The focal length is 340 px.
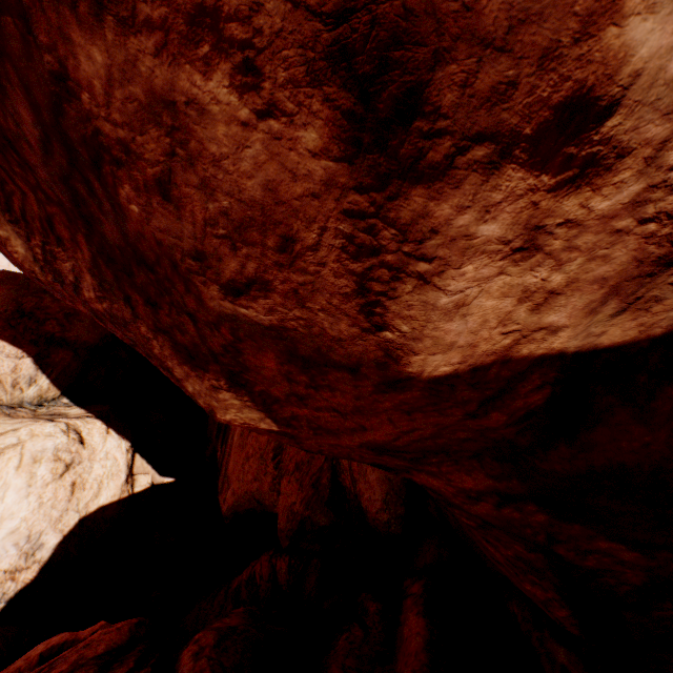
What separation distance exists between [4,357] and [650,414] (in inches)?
468

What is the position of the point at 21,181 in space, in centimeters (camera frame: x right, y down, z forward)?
(-194, -96, 208)

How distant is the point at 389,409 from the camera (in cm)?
192

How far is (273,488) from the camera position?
348 inches

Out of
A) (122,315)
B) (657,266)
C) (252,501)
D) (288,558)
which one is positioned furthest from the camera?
(252,501)

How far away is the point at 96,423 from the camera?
8.86 m

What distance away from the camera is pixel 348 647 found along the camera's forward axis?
15.4 feet

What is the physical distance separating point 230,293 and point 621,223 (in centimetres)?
151

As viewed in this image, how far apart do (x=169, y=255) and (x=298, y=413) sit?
1.47 metres

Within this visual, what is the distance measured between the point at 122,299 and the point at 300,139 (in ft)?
6.56

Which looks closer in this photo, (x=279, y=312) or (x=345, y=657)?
(x=279, y=312)

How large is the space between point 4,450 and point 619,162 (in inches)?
411

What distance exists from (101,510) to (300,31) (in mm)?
10874

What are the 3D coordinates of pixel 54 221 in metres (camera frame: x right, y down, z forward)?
(-1.87, -0.76, 2.23)

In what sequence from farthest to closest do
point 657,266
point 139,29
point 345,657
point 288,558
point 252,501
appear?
1. point 252,501
2. point 288,558
3. point 345,657
4. point 657,266
5. point 139,29

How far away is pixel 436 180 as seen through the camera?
1.01m

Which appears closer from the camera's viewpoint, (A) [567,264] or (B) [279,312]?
(A) [567,264]

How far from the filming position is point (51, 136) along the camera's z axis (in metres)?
1.57

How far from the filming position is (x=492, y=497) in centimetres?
247

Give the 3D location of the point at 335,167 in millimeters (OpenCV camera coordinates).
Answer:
(-2, -536, 1068)

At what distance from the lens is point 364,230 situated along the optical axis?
116 cm

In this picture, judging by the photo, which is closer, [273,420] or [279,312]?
[279,312]

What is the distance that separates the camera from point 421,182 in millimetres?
1022
